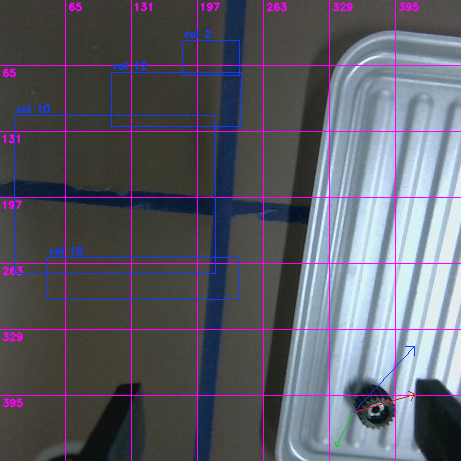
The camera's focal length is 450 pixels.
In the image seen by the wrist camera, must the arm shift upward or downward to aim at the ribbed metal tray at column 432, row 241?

up

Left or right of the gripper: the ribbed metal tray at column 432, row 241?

right

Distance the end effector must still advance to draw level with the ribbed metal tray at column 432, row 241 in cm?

9.0 centimetres

